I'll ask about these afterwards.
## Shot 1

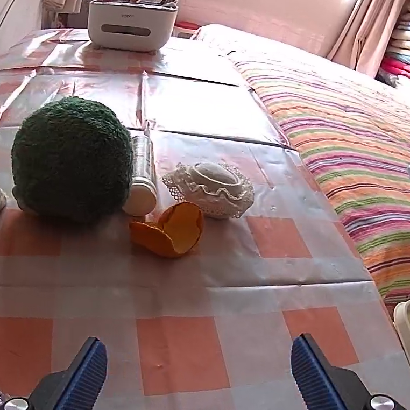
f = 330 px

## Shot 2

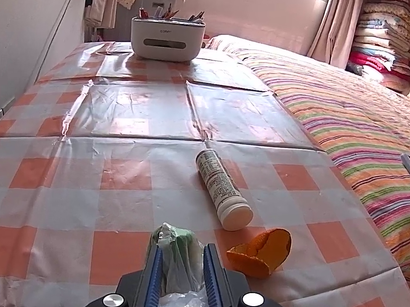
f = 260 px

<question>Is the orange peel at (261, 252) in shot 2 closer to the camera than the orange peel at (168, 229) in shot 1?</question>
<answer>Yes</answer>
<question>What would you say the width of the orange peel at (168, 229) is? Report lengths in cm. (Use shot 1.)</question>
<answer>3.6</answer>
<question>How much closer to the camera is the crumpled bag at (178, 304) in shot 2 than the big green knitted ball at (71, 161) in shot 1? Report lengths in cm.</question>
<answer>10.4</answer>
